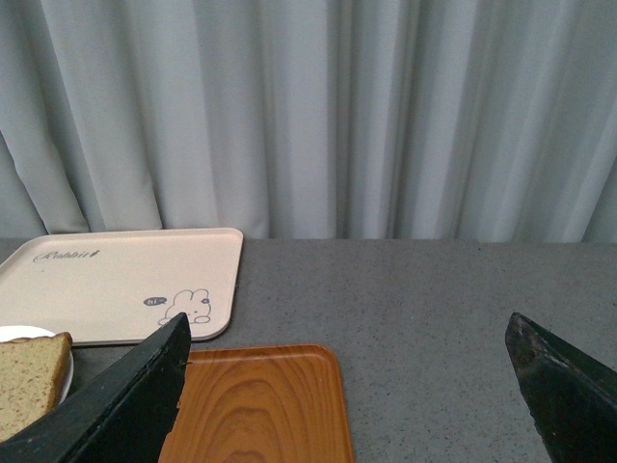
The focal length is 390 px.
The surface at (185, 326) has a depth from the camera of 94 millimeters.
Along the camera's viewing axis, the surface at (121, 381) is 73 millimeters out.
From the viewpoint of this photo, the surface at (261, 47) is 553 millimeters away.
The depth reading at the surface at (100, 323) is 507 millimeters.
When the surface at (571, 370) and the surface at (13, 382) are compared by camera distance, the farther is the surface at (13, 382).
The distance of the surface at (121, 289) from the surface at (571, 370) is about 597 millimeters.
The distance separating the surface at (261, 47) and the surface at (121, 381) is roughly 568 millimeters.
